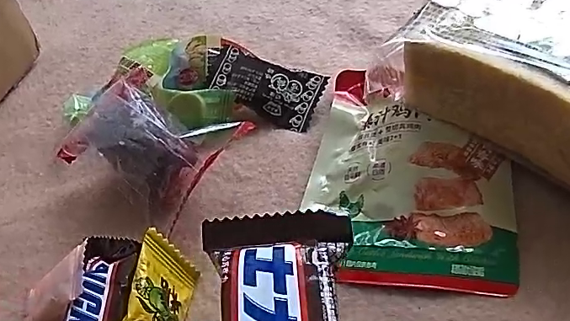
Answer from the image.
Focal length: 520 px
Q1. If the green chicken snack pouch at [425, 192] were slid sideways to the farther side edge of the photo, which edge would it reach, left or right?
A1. Left

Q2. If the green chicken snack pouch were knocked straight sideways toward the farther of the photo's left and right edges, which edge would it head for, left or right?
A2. Left

